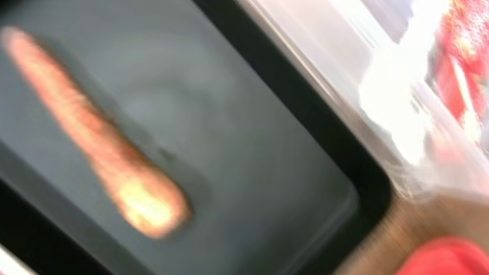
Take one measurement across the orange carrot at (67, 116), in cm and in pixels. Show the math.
Real size ≈ 14.4 cm
Edge pixels: (10, 57), (174, 227)
Size in the image = √((174 − 10)² + (227 − 57)²) = 236 px
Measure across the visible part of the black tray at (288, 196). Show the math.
Real size ≈ 21.6 cm
Edge pixels: (38, 271), (260, 31)
Size in the image = √((260 − 38)² + (271 − 31)²) = 327 px
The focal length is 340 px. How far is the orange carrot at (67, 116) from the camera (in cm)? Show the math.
Depth = focal length × real size / size in the image = 340 × 14.4 / 236 = 20.7 cm
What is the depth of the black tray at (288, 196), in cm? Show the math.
Depth = focal length × real size / size in the image = 340 × 21.6 / 327 = 22.5 cm
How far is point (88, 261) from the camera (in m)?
0.22
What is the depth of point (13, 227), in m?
0.21
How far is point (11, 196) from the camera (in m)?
0.21
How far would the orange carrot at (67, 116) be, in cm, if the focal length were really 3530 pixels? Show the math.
Depth = focal length × real size / size in the image = 3530 × 14.4 / 236 = 215.4 cm
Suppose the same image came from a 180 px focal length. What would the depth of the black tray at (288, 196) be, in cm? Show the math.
Depth = focal length × real size / size in the image = 180 × 21.6 / 327 = 11.9 cm
